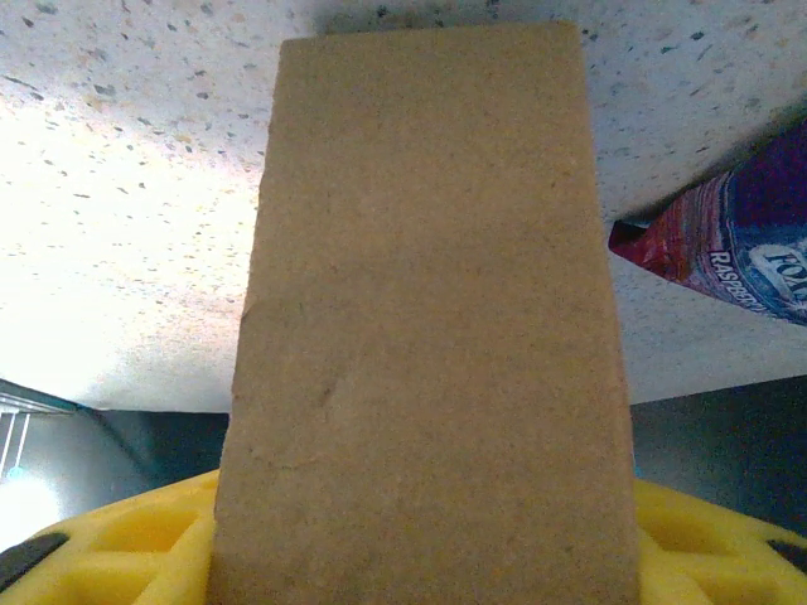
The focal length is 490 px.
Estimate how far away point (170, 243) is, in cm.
17.9
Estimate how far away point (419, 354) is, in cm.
6.5
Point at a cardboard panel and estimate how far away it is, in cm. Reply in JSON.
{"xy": [424, 315], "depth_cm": 6.6}
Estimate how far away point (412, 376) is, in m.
0.064
